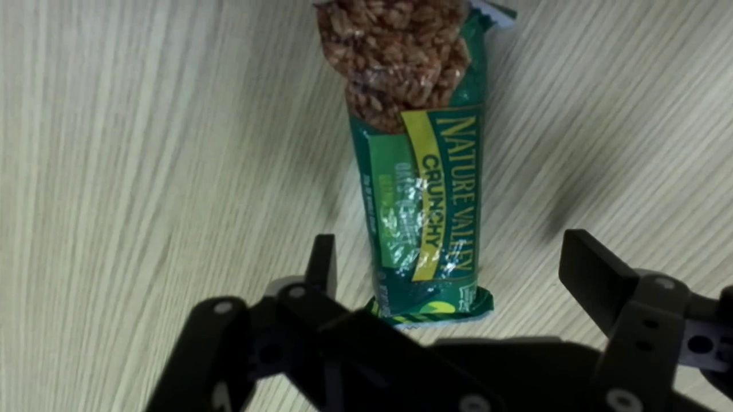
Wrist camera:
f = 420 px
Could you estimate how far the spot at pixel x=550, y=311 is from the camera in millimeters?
195 mm
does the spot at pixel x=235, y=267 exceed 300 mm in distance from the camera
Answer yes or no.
no
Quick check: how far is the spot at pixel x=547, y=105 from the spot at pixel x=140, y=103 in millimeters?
148 mm
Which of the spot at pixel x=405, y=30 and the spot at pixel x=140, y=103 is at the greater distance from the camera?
the spot at pixel x=140, y=103
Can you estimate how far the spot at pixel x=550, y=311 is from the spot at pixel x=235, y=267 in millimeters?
147 mm
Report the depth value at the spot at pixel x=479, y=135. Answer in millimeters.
137 mm
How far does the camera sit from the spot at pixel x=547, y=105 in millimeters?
148 mm
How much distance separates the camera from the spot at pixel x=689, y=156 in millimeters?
154 mm
